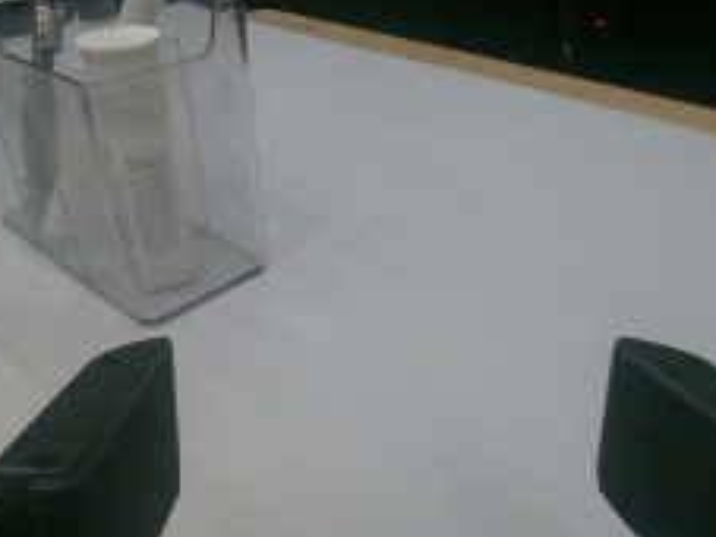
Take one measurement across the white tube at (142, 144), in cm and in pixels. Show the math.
Physical size ≈ 9.3 cm
Endpoints: (114, 25), (176, 283)
Size in pixels = √((176 − 114)² + (283 − 25)²) = 265 px
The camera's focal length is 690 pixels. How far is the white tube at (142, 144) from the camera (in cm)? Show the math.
Distance from the camera = focal length × physical size / size in pixels = 690 × 9.3 / 265 = 24.2 cm
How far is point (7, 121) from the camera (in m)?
0.24
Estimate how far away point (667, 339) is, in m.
0.23
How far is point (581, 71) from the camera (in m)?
1.97
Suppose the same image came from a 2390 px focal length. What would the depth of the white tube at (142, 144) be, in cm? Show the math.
Distance from the camera = focal length × physical size / size in pixels = 2390 × 9.3 / 265 = 83.9 cm
